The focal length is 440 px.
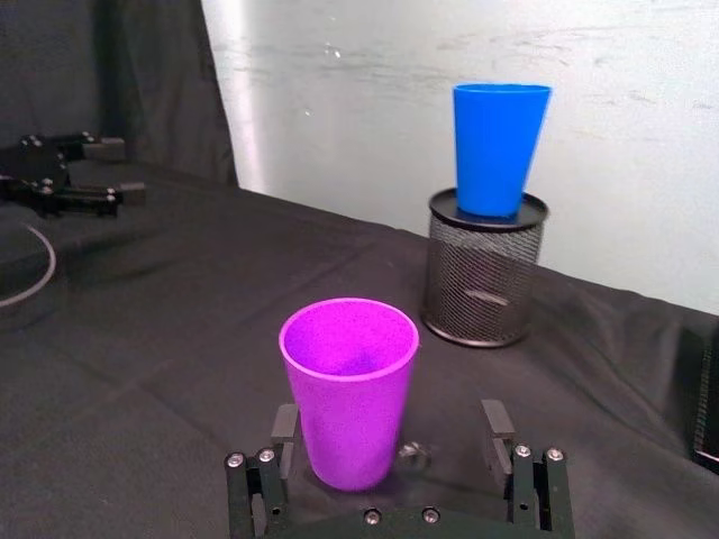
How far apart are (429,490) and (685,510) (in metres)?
0.121

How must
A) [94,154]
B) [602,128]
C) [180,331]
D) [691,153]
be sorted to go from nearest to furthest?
[180,331] < [94,154] < [691,153] < [602,128]

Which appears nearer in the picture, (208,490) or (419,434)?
(208,490)

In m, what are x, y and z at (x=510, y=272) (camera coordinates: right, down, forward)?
(0.104, 0.002, 0.302)

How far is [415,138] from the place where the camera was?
0.797m

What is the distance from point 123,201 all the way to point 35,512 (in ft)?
0.759

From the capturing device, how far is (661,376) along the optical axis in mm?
299

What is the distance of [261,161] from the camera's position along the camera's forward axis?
106.5cm

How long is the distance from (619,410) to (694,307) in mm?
490

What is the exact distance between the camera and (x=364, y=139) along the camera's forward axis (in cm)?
86.2

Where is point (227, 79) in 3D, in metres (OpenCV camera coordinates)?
(-0.301, -0.439, 1.010)

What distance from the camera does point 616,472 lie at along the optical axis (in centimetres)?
23.0

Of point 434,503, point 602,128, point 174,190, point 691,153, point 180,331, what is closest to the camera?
point 434,503

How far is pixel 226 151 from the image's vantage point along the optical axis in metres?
0.977

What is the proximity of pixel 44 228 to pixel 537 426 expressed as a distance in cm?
58.1

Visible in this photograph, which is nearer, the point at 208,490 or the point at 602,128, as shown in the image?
the point at 208,490

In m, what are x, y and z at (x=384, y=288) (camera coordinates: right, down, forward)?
(0.024, 0.017, 0.408)

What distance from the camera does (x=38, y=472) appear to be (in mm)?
236

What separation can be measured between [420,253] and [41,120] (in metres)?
0.690

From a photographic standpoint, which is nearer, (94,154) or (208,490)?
(208,490)

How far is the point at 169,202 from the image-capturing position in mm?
623

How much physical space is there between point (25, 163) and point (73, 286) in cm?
12.1

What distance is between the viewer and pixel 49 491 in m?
0.226
